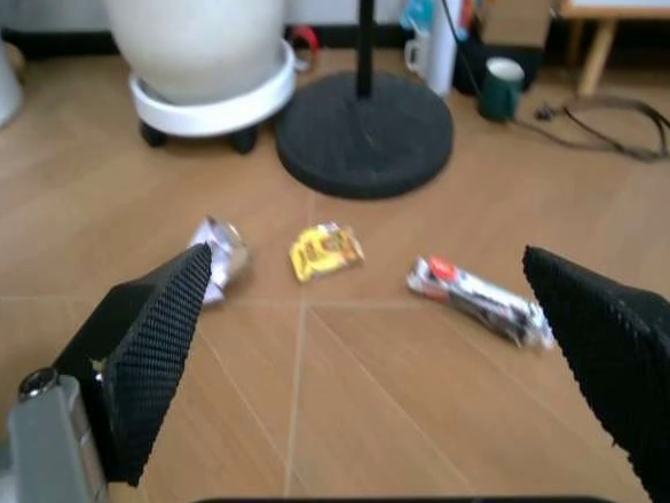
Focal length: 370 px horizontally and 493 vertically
The extra depth of the surface at 77,210 over the surface at 464,473 is 30.4 cm.
Of the surface at 479,159 and the surface at 94,104, the one nearer the lens is the surface at 479,159.
The surface at 551,76 lies at roughly 107.8 cm from the camera.
Seen from the camera, the surface at 553,33 lies at a depth of 116.2 cm.
The straight-line distance between the surface at 536,426 and the surface at 77,210 is 88.6 cm.
The distance between the lens and the surface at 536,426 is 49.5 cm.
